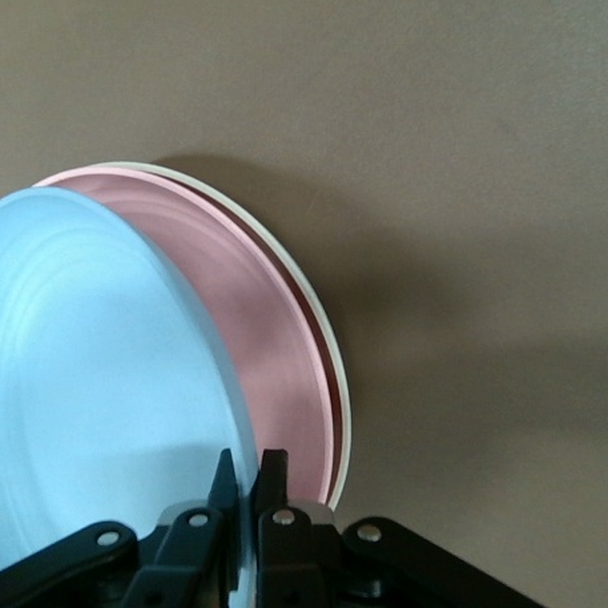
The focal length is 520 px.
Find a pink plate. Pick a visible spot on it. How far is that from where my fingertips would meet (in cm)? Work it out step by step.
Where the fingertips would meet: at (254, 478), depth ≈ 16.4 cm
Pink plate: at (272, 322), depth ≈ 20.3 cm
Ahead = object depth - fingertip depth = 20.3 - 16.4 = 3.9 cm
Right of the fingertips ≈ 0.4 cm
Down from the fingertips ≈ -4.7 cm
Total distance = √(ahead² + right² + down²) = √(3.9² + 0.4² + (-4.7)²) = 6.1 cm
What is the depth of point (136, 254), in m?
0.191
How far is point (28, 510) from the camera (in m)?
0.236
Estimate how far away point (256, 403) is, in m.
0.205
